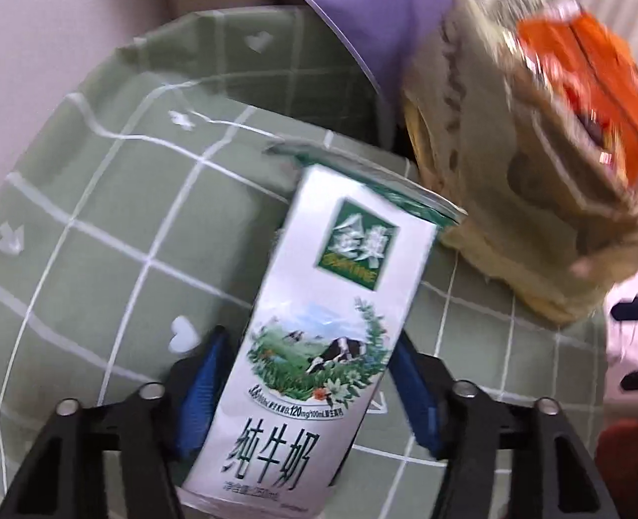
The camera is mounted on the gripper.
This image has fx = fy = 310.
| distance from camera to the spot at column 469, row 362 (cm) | 15.6 |
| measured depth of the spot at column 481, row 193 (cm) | 14.9 |
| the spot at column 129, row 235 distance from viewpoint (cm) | 11.8 |
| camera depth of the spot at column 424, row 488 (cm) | 12.2 |
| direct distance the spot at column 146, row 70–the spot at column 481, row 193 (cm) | 21.0 |
